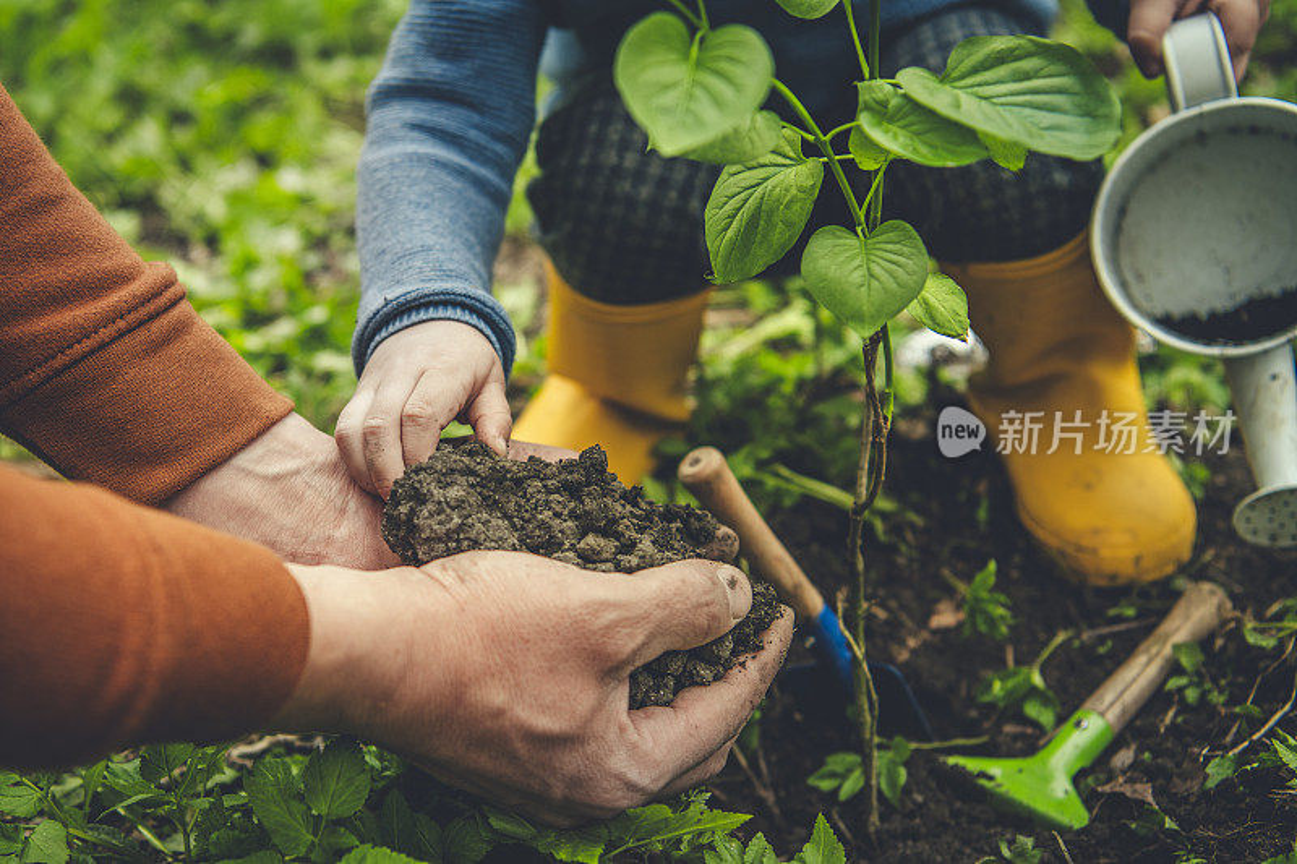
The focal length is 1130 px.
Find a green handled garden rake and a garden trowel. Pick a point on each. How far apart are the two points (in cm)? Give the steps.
Green handled garden rake: pixel (1095, 722), depth ≈ 51.4 cm
Garden trowel: pixel (798, 594), depth ≈ 49.9 cm
Difference across the image ≈ 15.0 cm
Depth difference = 51.4 − 49.9 = 1.5 cm
Straight-line distance = √(difference across the image² + depth difference²) = √(15.0² + 1.5²) = 15.1 cm
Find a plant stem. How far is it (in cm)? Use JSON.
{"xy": [863, 589], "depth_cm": 46.8}
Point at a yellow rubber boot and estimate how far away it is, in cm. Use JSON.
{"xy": [1085, 417], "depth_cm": 62.0}
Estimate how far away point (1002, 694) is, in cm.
54.2
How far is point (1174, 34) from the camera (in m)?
0.518
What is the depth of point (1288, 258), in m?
0.539
